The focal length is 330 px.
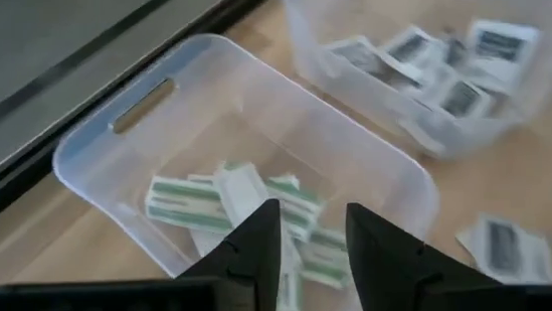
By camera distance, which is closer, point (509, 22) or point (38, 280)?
point (38, 280)

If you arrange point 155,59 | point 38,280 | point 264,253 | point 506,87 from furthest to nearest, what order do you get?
point 155,59
point 506,87
point 38,280
point 264,253

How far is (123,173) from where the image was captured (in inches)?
10.91

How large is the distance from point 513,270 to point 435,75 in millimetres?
163

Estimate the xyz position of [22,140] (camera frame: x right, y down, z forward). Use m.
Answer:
(-0.221, -0.013, 0.289)

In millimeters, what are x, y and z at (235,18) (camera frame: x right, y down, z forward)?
(-42, -144, 345)

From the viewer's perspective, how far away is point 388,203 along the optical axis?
10.09 inches

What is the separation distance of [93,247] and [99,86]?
148 millimetres

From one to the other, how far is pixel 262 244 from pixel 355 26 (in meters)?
0.316

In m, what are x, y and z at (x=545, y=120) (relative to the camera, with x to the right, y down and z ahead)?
(0.244, -0.032, 0.283)

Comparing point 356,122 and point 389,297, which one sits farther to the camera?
point 356,122

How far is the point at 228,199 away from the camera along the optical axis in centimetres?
24.8

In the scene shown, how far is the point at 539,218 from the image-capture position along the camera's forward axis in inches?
9.67

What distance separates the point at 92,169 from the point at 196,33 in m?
0.159

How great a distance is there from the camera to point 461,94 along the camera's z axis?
10.74 inches

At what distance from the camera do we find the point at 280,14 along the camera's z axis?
1.148ft

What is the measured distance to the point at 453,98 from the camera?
27.2 centimetres

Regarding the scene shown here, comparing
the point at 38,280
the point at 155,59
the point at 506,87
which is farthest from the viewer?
the point at 155,59

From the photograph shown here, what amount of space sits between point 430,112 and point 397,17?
0.162 m

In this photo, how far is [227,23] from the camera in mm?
340

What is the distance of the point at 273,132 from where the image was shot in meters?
0.289

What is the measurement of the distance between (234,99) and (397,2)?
21.1 centimetres

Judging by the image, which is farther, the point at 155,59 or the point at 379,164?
the point at 155,59
